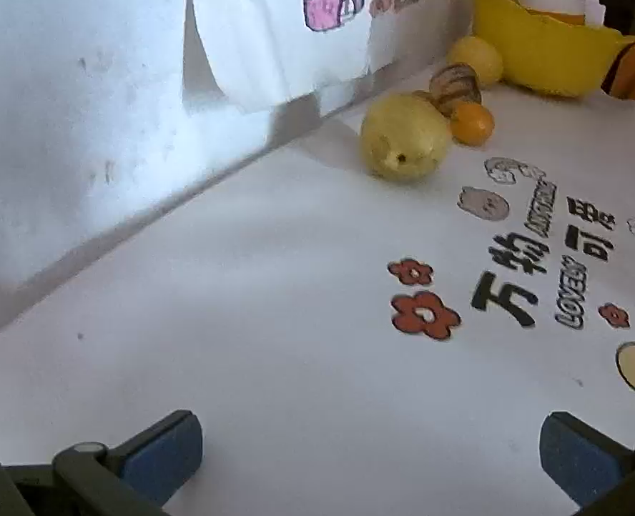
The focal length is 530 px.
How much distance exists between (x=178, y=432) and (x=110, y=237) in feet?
0.451

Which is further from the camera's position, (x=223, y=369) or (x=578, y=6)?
(x=578, y=6)

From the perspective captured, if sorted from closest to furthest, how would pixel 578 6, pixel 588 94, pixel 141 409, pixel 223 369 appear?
1. pixel 141 409
2. pixel 223 369
3. pixel 578 6
4. pixel 588 94

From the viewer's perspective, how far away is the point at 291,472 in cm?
15.6

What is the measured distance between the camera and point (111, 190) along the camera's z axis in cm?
22.8

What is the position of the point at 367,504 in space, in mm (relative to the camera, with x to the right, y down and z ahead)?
(14, 75, 150)

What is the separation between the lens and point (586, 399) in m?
0.193

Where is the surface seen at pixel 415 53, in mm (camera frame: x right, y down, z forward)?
(96, -211, 510)

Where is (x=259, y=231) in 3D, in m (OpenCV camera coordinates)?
(-0.029, -0.013, 0.259)

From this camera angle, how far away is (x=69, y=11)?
0.167 metres

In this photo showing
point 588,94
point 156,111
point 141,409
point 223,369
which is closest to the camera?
point 141,409

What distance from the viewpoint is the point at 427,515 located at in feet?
0.485

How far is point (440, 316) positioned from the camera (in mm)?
226

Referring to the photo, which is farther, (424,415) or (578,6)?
(578,6)

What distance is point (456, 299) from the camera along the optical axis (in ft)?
0.775

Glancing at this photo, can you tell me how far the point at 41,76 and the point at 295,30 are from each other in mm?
168

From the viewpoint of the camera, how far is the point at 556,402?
19.0 cm

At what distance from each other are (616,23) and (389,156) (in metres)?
0.757

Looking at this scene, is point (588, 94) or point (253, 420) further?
point (588, 94)

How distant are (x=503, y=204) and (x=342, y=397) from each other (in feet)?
0.640

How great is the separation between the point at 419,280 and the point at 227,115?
14.0 centimetres

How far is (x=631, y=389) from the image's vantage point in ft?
0.651

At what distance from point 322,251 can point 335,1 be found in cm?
18.1
